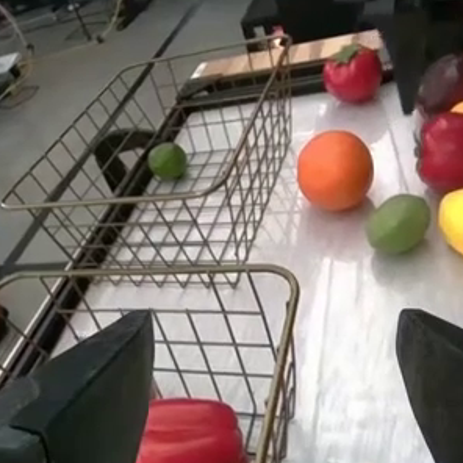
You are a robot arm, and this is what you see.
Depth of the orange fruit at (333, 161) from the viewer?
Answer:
45.7 centimeters
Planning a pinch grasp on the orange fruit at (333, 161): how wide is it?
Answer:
6.8 centimeters
